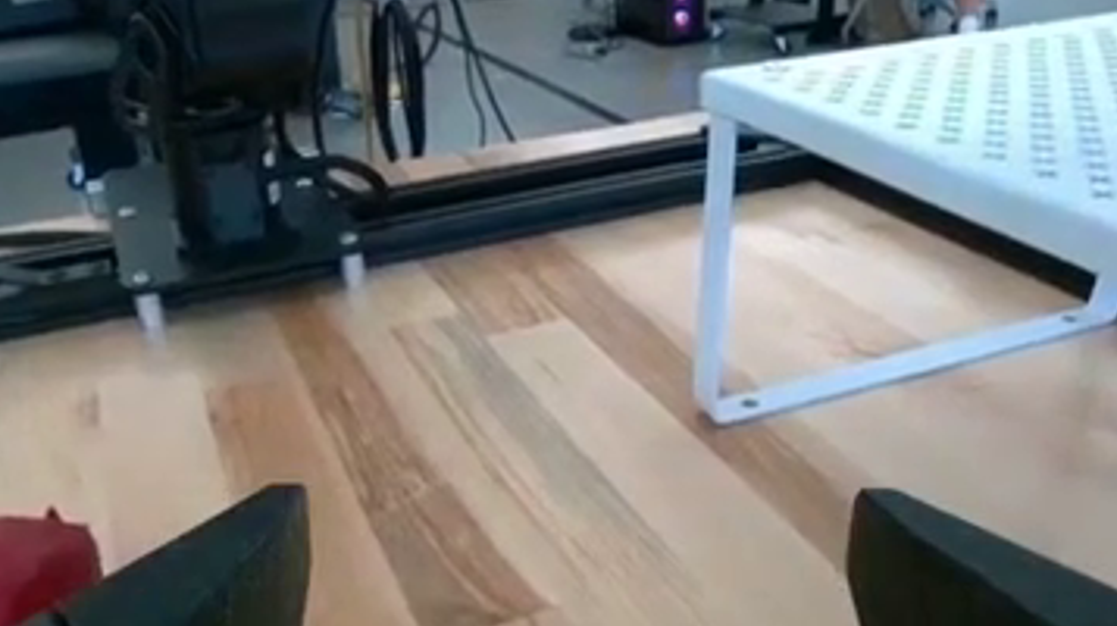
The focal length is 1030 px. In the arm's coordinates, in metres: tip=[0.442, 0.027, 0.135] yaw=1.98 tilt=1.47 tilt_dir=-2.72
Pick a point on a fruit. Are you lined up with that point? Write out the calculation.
Fruit: at (23, 564)
Where the gripper would land if lowered vertically: below the picture
Gap right in the picture ≈ -0.152 m
Gap up in the picture ≈ 0.143 m
Picture right, in the arm's axes = (cos(yaw), sin(yaw)) = (cos(1.98), sin(1.98)) = (-0.398, 0.917)
Picture up, in the arm's axes = (-sin(yaw), cos(yaw)) = (-0.917, -0.398)
Move = gap right · picture right + gap up · picture up = -0.152 · (-0.398, 0.917) + 0.143 · (-0.917, -0.398) = (-0.071, -0.196) m
Target = tip + move = (0.442, 0.027) + (-0.071, -0.196) = (0.371, -0.169) m
Distance to move = √((-0.071)² + (-0.196)²) = 0.208 m
Lined up (within 0.02 m)? 0.208 ≥ 0.02, so no
